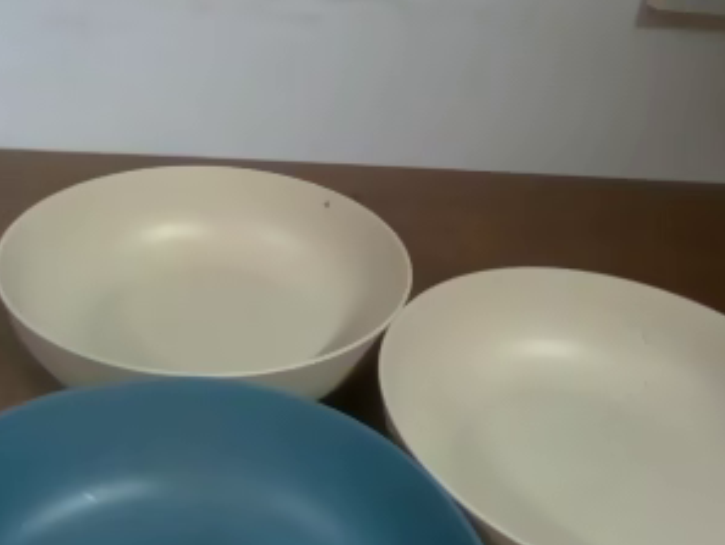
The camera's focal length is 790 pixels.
point <52, 441> observed depth (inches): 11.1
point <213, 47> camera distance (inches): 22.5
true distance point <96, 30> to point <91, 436> (inches): 14.3
depth to point <682, 116> (inches): 25.9
point <682, 116> / point <706, 406> distance (inches): 13.4
